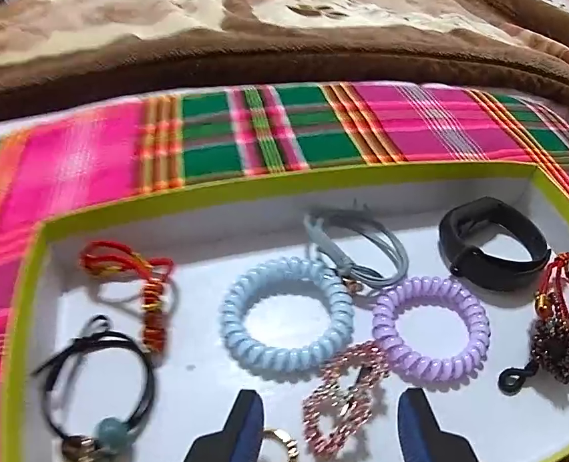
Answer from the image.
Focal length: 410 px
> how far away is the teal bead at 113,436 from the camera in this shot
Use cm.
~12.1 centimeters.
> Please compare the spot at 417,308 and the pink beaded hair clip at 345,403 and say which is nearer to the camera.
The pink beaded hair clip at 345,403.
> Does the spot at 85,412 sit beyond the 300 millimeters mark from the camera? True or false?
False.
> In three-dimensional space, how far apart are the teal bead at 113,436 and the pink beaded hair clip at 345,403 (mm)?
~86 millimeters.
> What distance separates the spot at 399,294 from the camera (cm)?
~17.3 centimeters.
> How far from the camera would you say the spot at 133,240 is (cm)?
~18.6 centimeters.
